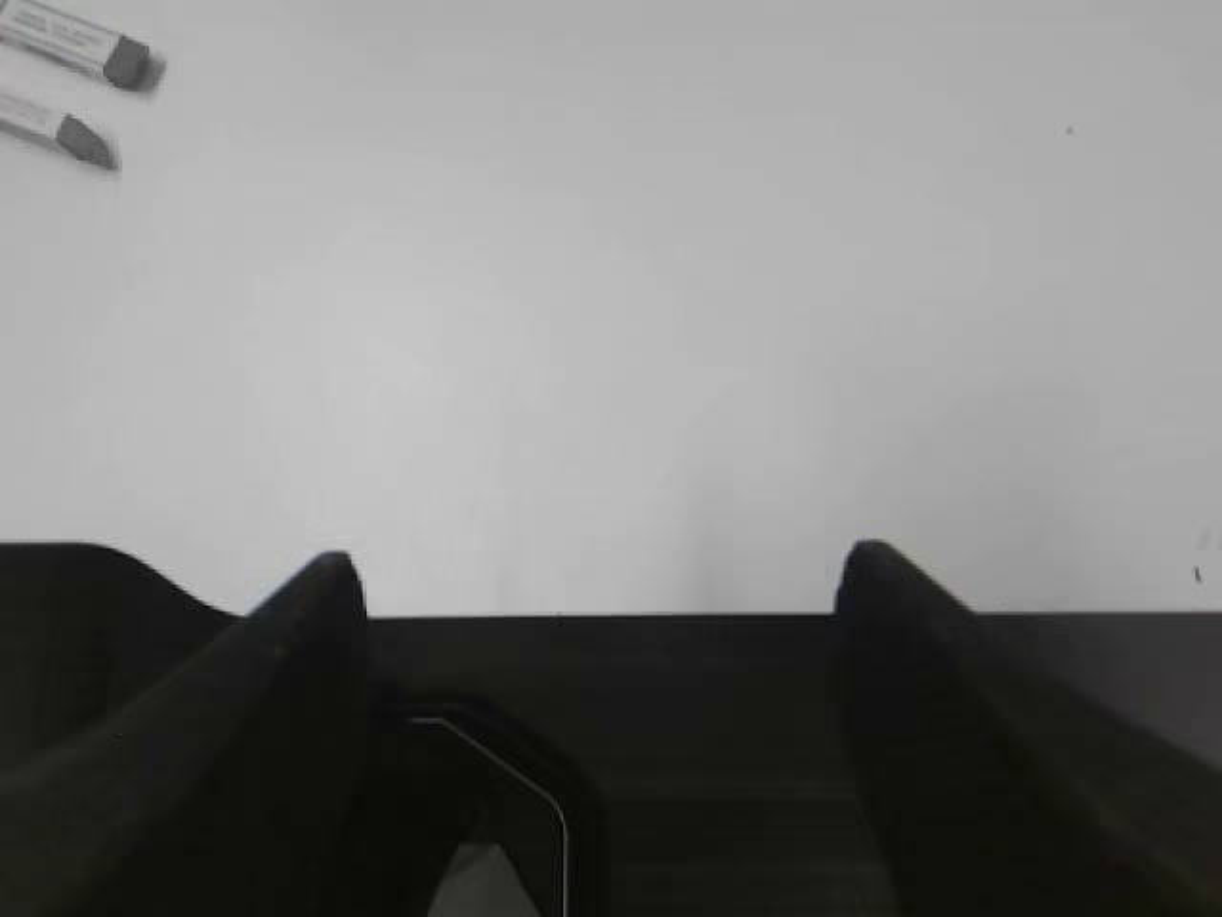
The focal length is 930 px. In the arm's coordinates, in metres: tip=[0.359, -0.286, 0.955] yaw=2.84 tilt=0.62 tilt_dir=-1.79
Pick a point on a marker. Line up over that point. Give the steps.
Marker: at (27, 119)
Spot straight below the gripper: (628, 610)
Offset right in the image ≈ -0.198 m
Offset up in the image ≈ 0.162 m
Image right, in the arm's axes = (cos(yaw), sin(yaw)) = (cos(2.84), sin(2.84)) = (-0.955, 0.297)
Image up, in the arm's axes = (-sin(yaw), cos(yaw)) = (-0.297, -0.955)
Move = offset right × image right + offset up × image up = -0.198 × (-0.955, 0.297) + 0.162 × (-0.297, -0.955) = (0.141, -0.214) m
Goal = tip + move = (0.359, -0.286) + (0.141, -0.214) = (0.500, -0.500) m
Length of the move = √(0.141² + (-0.214)²) = 0.256 m
Lined up before the move (within 0.02 m)? 0.256 ≥ 0.02, so no
